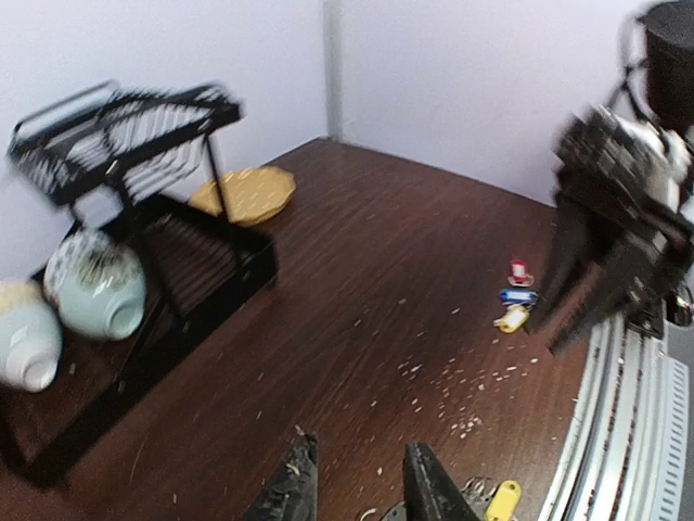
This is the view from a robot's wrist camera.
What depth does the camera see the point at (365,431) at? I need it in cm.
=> 33 cm from the camera.
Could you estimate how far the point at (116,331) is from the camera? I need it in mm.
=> Estimated at 346 mm.
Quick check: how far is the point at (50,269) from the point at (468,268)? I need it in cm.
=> ~56 cm
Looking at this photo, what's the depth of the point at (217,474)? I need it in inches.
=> Close to 11 in.
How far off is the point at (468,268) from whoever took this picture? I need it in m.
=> Somewhere near 0.51 m.
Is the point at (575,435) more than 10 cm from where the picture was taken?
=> yep
